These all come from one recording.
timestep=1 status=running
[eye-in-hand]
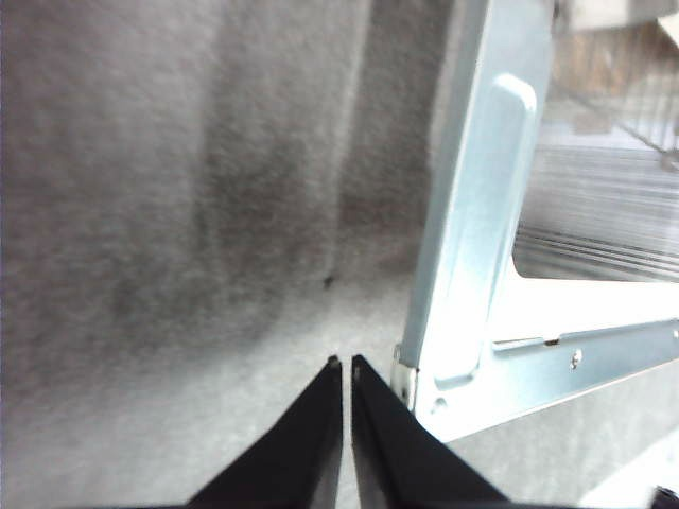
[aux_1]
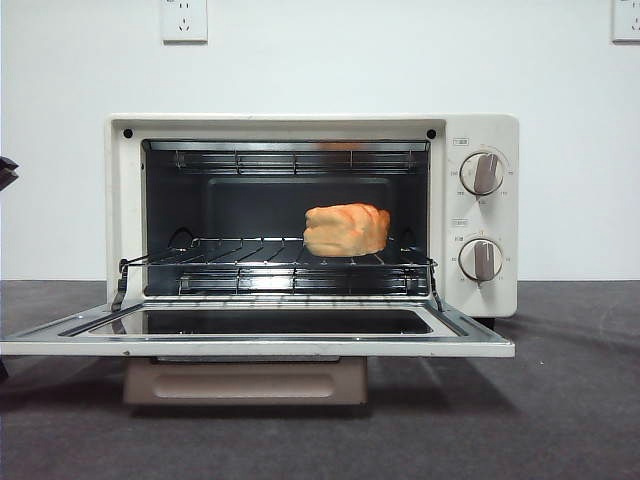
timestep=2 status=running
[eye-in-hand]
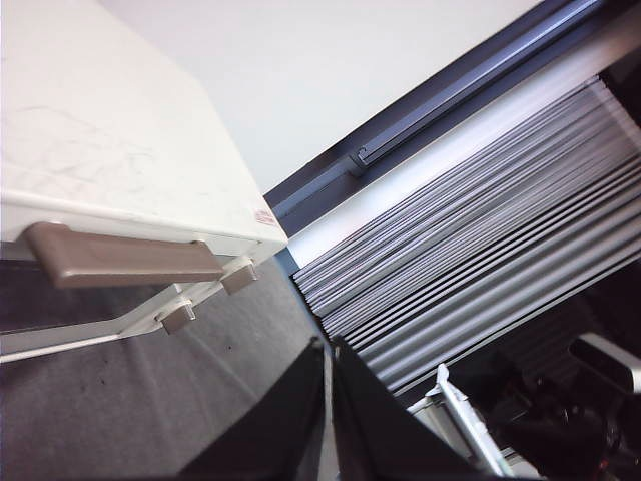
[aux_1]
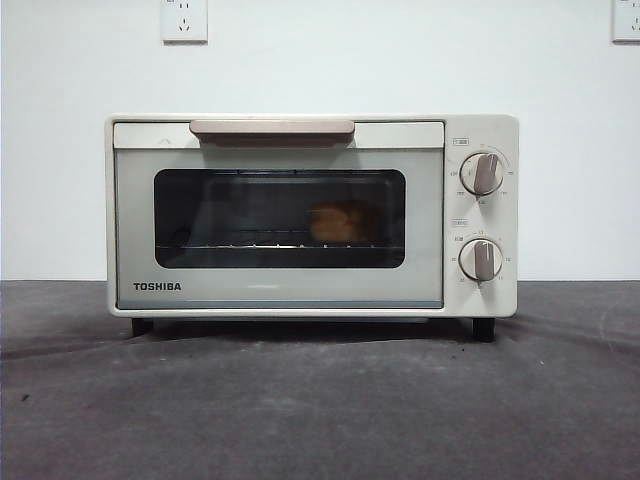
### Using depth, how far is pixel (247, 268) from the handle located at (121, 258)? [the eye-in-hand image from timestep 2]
Approx. 21.0 centimetres.

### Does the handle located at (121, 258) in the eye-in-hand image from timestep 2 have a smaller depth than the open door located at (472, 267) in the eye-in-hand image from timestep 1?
No.

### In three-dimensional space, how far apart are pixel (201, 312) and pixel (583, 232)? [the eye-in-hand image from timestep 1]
Approx. 20.5 centimetres.

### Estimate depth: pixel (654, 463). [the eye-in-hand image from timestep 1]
Approx. 45.8 centimetres.

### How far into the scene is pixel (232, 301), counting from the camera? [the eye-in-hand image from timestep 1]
Approx. 12.4 centimetres.

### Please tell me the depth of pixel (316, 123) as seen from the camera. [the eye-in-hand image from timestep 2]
Approx. 144.5 centimetres.

